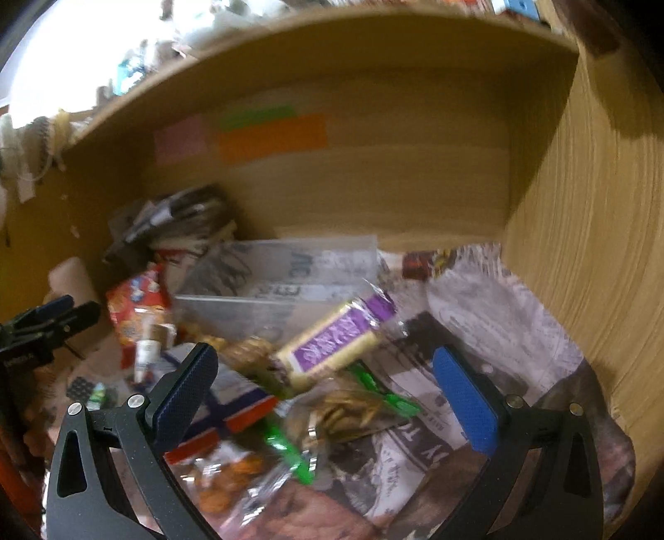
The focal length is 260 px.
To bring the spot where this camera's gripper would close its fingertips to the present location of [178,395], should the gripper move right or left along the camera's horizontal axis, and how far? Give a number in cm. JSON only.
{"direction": "left", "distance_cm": 5.2}

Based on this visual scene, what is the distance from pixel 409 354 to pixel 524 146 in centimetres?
34.7

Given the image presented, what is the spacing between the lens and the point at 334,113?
0.35 meters

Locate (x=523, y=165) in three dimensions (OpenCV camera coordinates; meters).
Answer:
(0.301, -0.167, 0.276)

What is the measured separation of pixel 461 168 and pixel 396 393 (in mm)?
359

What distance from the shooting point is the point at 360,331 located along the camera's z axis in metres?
0.19

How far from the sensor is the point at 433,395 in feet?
0.64

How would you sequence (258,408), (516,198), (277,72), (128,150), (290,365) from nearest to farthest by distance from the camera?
(258,408) < (290,365) < (277,72) < (516,198) < (128,150)

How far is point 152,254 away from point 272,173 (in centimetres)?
31.0

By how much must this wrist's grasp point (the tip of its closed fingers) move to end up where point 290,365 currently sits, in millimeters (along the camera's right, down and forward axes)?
(-32, 42, 85)

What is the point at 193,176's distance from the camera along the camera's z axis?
45.3cm

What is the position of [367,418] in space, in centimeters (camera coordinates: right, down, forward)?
(3.0, 10.2, 16.0)

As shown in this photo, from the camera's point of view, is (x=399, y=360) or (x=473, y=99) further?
(x=473, y=99)

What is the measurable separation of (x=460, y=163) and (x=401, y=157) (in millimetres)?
102

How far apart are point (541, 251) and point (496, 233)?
0.14m

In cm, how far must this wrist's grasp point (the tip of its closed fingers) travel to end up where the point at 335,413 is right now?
6.4

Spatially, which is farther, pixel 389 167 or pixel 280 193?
pixel 280 193

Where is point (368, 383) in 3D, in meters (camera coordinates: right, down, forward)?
(0.036, 0.092, 0.203)

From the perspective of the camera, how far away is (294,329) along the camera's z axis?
0.837ft

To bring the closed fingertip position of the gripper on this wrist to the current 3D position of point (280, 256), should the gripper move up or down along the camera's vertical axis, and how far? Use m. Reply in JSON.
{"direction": "up", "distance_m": 0.067}

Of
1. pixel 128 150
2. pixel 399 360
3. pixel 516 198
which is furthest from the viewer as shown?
pixel 128 150

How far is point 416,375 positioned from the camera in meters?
0.23

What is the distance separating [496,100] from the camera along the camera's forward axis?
27.6 cm

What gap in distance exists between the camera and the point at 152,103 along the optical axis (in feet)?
0.78

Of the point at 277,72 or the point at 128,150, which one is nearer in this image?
the point at 277,72

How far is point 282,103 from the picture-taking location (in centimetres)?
35.9

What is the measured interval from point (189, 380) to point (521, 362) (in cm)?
29.0
